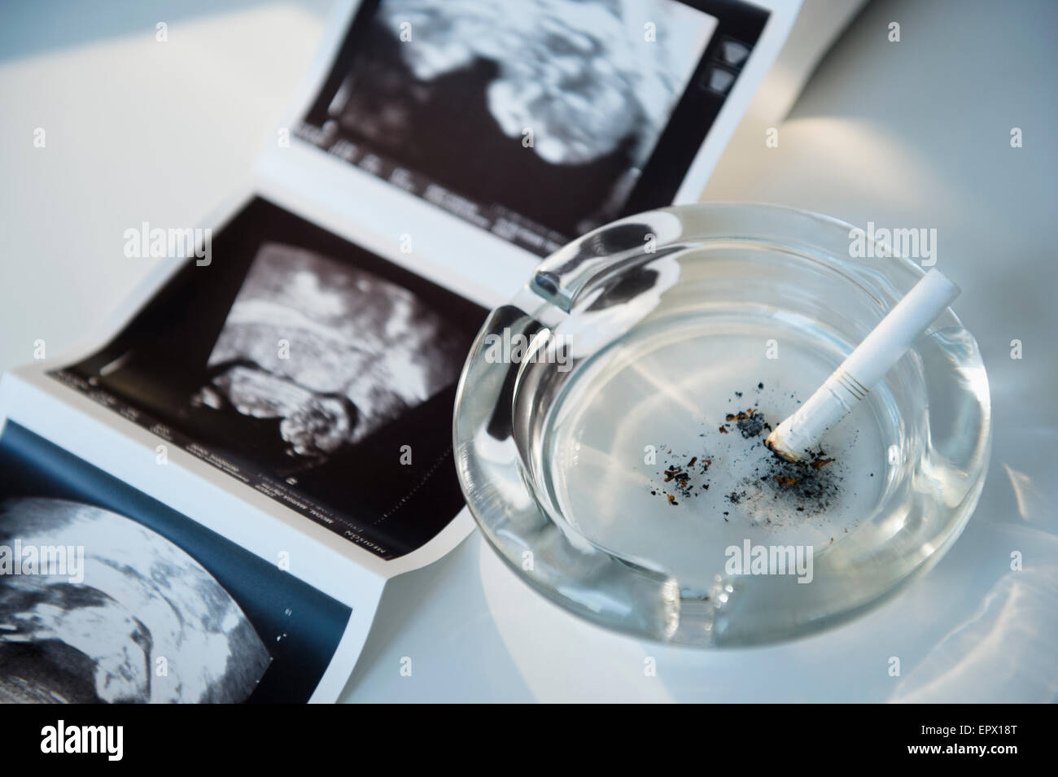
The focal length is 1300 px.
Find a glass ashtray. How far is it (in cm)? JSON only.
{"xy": [691, 420], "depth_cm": 28.4}
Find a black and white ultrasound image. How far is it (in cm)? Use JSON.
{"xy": [302, 377], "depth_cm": 30.8}
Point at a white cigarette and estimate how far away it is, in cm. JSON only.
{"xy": [863, 367], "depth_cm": 25.3}
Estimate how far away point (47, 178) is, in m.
0.339
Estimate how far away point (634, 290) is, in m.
0.292
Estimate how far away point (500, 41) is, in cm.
32.5
